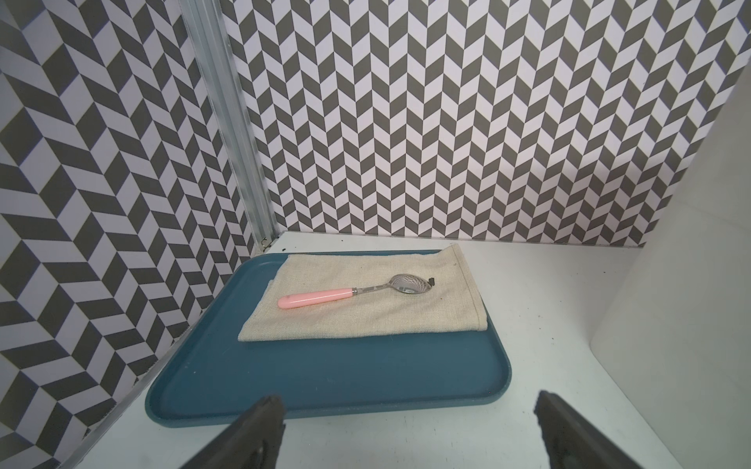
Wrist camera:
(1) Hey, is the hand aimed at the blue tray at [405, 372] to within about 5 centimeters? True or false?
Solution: False
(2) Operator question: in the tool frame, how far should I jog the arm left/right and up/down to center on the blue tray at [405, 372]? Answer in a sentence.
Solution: In the gripper frame, pointing the fingers straight at the blue tray at [405, 372] calls for a shift of 0.8 centimeters to the right and 12.3 centimeters down.
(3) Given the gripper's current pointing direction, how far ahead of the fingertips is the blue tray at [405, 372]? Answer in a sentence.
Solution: Counting only the direction the gripper points, the blue tray at [405, 372] is ahead of the jaw tips by 11.2 centimeters.
